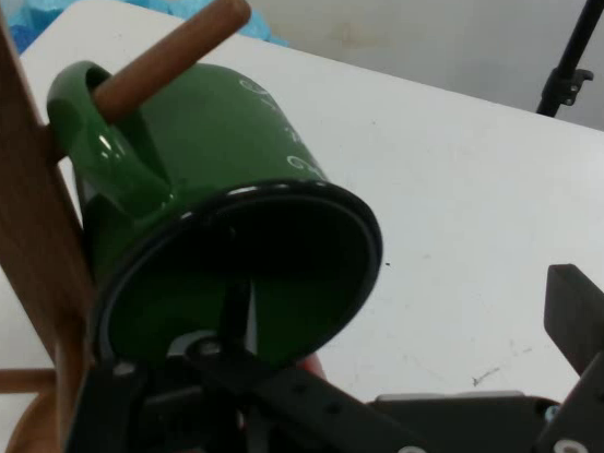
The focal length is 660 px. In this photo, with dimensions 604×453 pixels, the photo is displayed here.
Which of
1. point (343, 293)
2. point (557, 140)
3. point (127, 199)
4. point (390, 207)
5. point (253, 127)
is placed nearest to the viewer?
point (127, 199)

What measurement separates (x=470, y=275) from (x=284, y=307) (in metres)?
0.273

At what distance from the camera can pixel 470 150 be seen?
21.61 inches

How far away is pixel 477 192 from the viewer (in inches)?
20.51

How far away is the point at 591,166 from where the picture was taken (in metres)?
0.546

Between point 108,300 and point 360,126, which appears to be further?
point 360,126

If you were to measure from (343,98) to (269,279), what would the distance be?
36.7 centimetres

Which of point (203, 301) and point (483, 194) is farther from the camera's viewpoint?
point (483, 194)

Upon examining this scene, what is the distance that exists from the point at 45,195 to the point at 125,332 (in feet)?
0.164

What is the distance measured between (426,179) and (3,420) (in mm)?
341

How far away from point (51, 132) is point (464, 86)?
0.989 meters

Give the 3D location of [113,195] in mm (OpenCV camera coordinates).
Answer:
(-47, -8, 164)

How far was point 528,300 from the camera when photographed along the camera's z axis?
0.465 meters

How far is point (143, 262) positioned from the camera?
16.5 cm

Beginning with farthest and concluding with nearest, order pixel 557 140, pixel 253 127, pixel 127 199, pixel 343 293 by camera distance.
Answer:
pixel 557 140 → pixel 343 293 → pixel 253 127 → pixel 127 199

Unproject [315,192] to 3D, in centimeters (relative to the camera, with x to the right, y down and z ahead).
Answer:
(0.3, -0.9, 17.4)

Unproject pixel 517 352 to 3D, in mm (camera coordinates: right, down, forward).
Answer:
(141, 82, 441)

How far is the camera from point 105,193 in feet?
0.540

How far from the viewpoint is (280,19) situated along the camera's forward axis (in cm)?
106.9

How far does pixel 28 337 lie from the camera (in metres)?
0.425

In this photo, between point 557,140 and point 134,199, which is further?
point 557,140

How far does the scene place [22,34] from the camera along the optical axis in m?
0.664

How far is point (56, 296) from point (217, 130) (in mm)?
72
